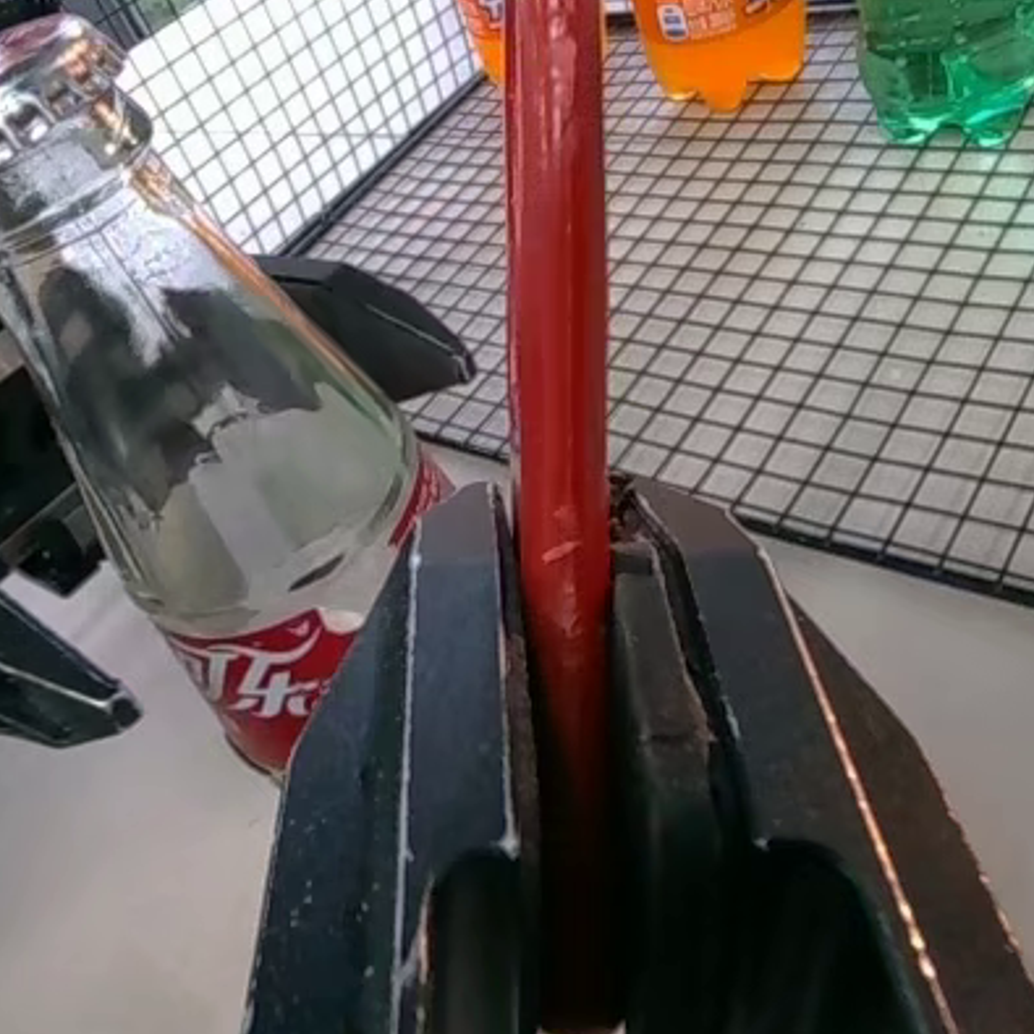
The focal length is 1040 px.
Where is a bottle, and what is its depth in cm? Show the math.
Position in the image: (257, 485)
Endpoints: (64, 445), (282, 294)
Size in the image = √((282 − 64)² + (445 − 294)²) = 265 px
Physical size ≈ 3.7 cm
Depth = focal length × physical size / size in the image = 1040 × 3.7 / 265 = 14.5 cm
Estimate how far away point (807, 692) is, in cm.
6.4
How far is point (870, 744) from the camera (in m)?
0.062
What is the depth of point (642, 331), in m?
0.316
